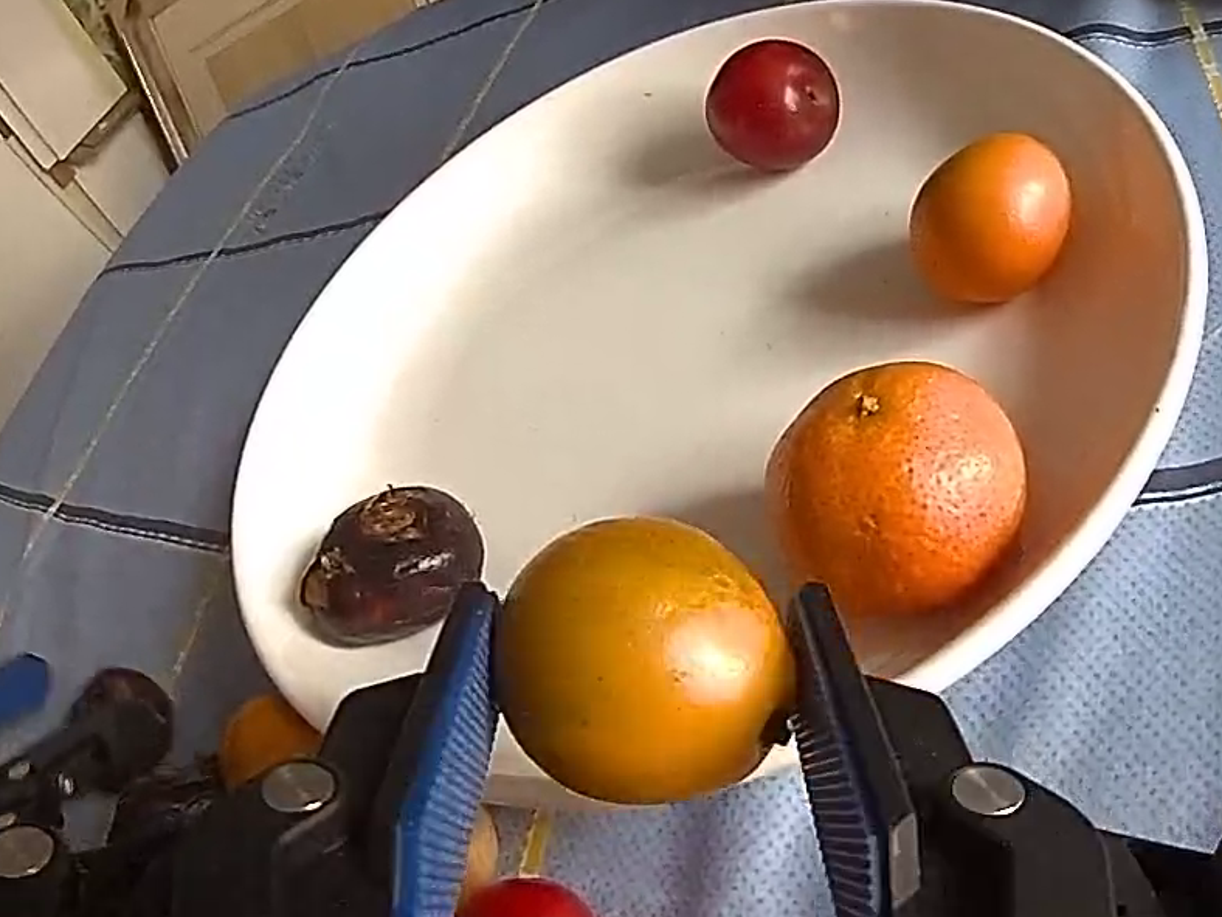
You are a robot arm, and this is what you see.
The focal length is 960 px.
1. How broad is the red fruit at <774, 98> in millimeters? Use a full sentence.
Edge to edge, the red fruit at <774, 98> spans 39 mm.
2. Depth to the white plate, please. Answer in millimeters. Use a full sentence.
The z-distance from the camera to the white plate is 281 mm.
